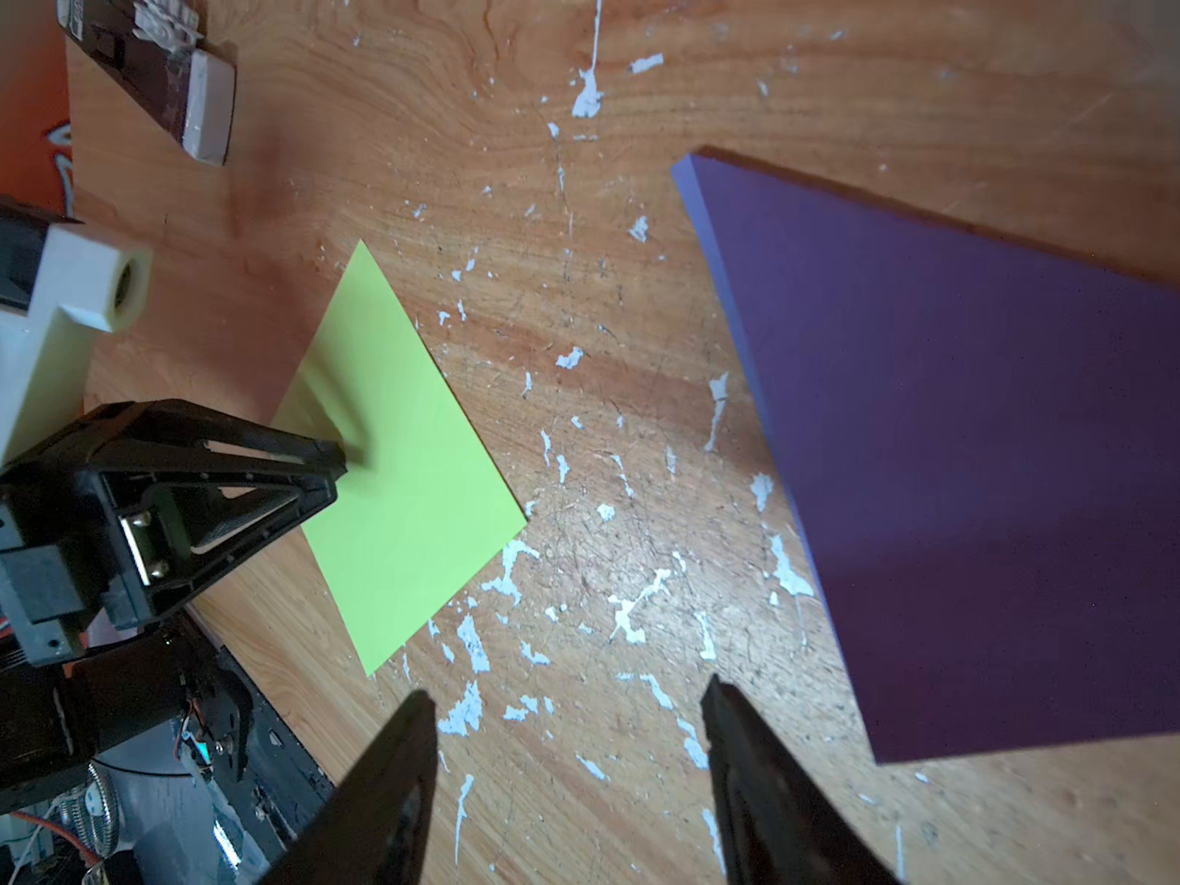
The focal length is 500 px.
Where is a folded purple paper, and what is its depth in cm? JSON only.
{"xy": [1027, 459], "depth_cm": 10.6}
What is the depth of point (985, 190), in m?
0.106
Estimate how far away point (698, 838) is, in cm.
16.0
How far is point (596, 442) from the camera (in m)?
0.167
